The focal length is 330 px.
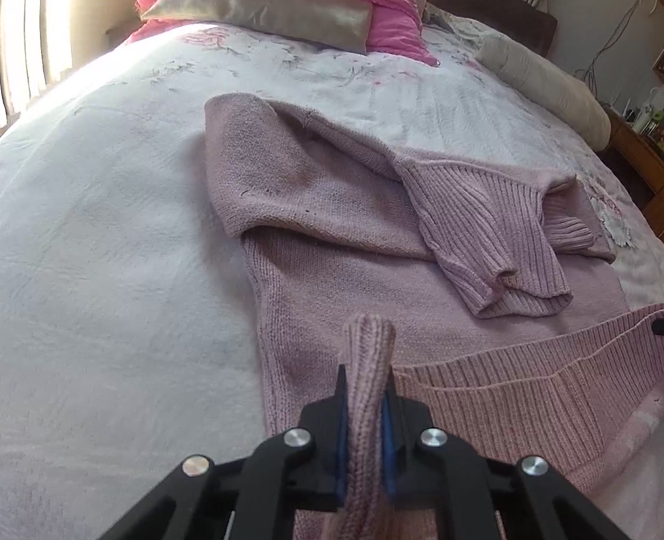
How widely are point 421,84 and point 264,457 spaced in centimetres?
60.8

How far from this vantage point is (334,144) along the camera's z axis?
284 mm

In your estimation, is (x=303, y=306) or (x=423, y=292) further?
(x=423, y=292)

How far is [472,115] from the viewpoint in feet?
1.61

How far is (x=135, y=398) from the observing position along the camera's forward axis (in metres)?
0.12

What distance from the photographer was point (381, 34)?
1.921 feet

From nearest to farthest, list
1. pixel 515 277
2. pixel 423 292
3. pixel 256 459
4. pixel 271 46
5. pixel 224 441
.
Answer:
pixel 256 459 → pixel 224 441 → pixel 423 292 → pixel 515 277 → pixel 271 46

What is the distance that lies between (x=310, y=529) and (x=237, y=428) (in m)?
0.06

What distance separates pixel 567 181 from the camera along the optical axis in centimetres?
34.8

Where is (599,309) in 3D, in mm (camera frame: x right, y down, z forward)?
(292, 37, 268)

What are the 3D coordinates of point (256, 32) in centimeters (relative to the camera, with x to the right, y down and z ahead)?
(-16.1, -47.0, 50.8)

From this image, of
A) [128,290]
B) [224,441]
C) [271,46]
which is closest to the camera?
[224,441]

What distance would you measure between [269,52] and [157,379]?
0.53 meters

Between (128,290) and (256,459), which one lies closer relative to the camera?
(256,459)

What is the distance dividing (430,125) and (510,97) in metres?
0.53

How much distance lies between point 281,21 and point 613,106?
2.55m

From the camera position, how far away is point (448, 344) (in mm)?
197

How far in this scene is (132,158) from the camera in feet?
0.72

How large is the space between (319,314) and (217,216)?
0.10 metres

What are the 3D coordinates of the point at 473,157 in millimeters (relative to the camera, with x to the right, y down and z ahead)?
(194, -162, 409)

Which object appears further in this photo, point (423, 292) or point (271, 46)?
point (271, 46)

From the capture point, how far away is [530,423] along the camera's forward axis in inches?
6.45

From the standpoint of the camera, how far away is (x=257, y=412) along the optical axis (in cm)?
14.3
